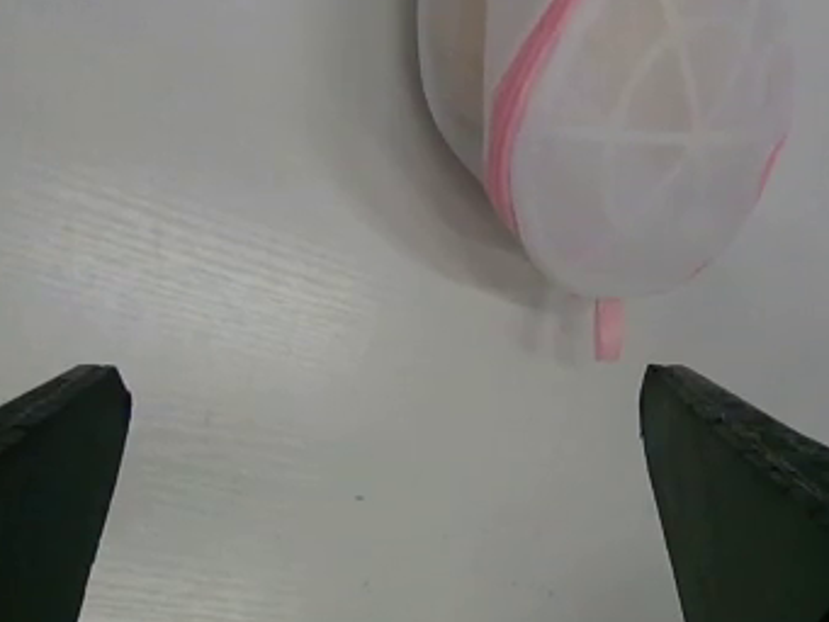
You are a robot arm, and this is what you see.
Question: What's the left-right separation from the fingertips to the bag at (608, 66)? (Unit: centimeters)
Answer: 7.2 cm to the right

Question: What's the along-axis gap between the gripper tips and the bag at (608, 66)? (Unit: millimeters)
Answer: around 180 mm

